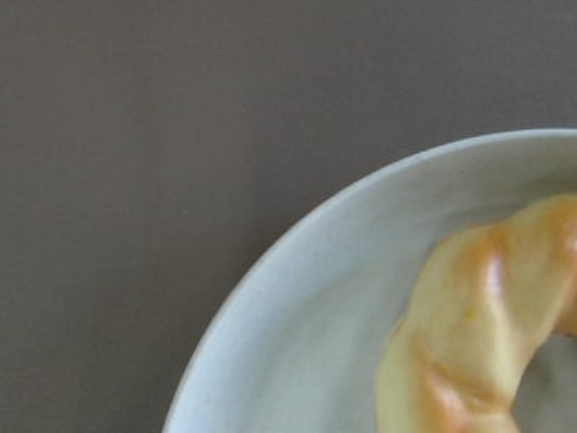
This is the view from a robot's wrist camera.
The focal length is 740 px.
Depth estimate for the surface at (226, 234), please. 0.218 metres
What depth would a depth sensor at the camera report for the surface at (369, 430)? 0.215 metres
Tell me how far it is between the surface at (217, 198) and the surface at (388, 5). 0.078 metres
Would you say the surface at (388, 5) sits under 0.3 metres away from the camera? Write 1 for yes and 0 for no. 1
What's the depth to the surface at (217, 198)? 0.218 metres
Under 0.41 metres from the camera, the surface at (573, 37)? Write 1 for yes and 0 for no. 1
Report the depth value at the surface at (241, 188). 0.218 metres
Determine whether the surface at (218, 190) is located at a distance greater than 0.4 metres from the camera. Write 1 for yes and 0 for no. 0
